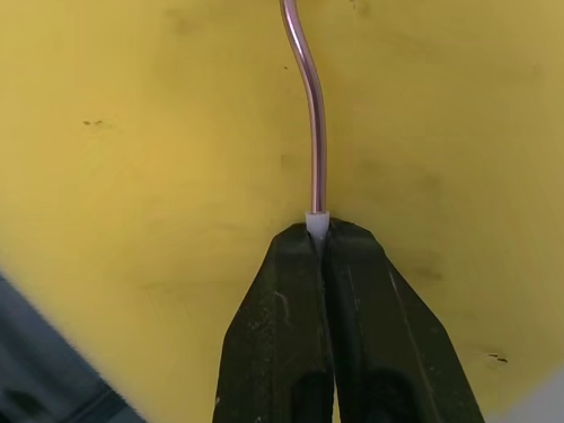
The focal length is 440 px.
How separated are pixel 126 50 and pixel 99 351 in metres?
0.072

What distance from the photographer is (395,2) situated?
0.096m

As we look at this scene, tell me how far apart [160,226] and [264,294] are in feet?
0.136

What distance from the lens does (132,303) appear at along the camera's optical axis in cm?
10.6

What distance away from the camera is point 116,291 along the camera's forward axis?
0.106 metres

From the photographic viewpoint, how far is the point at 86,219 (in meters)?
0.103

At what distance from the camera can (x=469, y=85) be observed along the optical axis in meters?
0.100

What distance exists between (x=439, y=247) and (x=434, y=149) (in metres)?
0.024

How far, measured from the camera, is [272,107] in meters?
0.098

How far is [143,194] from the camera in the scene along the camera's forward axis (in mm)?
102

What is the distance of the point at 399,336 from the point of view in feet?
0.215

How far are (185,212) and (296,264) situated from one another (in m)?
0.036

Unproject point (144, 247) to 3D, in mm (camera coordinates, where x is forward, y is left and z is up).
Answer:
(104, 32, -8)

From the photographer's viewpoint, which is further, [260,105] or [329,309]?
[260,105]

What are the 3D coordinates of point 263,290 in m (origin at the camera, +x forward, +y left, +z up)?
(0.073, 0.003, -0.013)

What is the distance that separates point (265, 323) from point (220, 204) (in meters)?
0.041

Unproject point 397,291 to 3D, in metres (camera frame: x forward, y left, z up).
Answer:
(0.073, -0.019, -0.013)

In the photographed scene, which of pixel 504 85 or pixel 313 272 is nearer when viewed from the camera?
pixel 313 272

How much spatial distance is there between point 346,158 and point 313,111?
0.014 metres

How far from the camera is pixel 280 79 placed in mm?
98

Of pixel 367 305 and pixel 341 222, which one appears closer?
pixel 367 305
